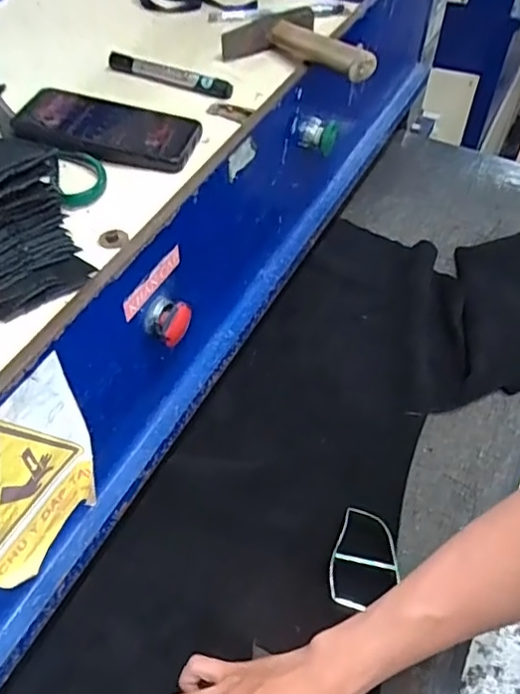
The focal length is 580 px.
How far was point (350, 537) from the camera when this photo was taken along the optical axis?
0.570 meters

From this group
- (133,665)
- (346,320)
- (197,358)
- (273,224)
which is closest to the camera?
(133,665)

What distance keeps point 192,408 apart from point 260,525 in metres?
0.145

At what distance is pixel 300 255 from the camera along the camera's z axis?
29.80 inches

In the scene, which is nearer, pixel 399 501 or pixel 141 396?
pixel 141 396

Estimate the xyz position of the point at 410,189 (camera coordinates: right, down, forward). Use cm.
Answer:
(24.7, -25.6, 101.6)

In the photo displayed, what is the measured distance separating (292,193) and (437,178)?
0.437 m

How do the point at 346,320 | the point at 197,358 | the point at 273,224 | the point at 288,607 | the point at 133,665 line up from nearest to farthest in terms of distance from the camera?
the point at 133,665, the point at 288,607, the point at 197,358, the point at 273,224, the point at 346,320

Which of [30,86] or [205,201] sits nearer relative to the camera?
[205,201]

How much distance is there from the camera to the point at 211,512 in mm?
599

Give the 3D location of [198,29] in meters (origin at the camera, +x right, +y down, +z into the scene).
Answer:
(-0.072, -0.355, 0.703)

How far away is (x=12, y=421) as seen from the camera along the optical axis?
14.52 inches

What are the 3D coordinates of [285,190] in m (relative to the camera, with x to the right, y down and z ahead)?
(0.028, -0.176, 0.692)

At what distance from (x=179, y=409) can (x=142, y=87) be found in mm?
325

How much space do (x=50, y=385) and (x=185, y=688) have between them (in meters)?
0.270

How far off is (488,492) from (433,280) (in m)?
0.319

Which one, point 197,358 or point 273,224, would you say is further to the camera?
point 273,224

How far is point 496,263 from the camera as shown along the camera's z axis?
2.805 feet

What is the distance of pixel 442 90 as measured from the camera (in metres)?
1.701

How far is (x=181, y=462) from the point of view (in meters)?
0.623

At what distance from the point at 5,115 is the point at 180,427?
1.103 feet

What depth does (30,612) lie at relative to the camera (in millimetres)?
445

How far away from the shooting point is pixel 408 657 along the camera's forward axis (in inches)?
15.91
